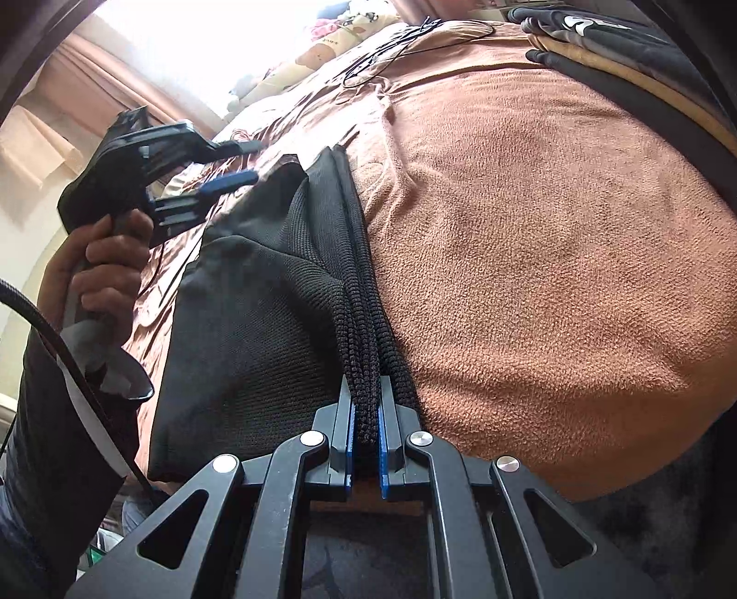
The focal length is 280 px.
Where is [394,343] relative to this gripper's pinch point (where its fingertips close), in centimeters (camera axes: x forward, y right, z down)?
(0.8, 1.1, -2.3)

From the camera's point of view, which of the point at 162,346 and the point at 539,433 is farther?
the point at 162,346

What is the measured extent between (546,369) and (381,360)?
7.0cm

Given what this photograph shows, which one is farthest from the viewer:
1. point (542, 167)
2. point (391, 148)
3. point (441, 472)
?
point (391, 148)

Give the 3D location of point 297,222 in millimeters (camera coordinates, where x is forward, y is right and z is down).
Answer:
(190, -48, -63)

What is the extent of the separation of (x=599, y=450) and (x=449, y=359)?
0.078 m

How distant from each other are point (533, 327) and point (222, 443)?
169 millimetres

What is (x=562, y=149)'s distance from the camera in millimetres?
141

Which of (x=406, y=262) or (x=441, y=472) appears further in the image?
(x=406, y=262)

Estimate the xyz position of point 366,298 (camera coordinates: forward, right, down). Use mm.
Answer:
(152, 0, -8)

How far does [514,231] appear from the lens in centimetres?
13.7

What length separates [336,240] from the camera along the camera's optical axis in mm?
172

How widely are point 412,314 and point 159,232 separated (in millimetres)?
165

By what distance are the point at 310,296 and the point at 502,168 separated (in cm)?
14.7

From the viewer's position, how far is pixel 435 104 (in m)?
0.251

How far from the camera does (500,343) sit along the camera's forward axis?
0.116m

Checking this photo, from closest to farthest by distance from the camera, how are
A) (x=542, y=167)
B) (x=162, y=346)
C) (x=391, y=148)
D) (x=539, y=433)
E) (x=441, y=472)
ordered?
(x=441, y=472), (x=539, y=433), (x=542, y=167), (x=391, y=148), (x=162, y=346)

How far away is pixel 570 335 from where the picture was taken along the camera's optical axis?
0.327 feet

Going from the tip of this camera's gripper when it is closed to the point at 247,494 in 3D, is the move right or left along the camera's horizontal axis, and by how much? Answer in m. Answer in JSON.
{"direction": "left", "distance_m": 0.033}

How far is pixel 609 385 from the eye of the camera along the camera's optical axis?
8.0 centimetres

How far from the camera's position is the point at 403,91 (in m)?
0.320

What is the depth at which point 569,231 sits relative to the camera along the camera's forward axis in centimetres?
11.9

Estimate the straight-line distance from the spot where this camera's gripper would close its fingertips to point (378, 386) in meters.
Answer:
0.019

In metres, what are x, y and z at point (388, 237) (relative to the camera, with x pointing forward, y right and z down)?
(0.188, 0.014, -0.051)

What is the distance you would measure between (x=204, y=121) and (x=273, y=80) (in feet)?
1.656

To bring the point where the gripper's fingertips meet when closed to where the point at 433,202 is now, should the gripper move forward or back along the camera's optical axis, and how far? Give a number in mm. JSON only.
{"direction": "forward", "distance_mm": 51}
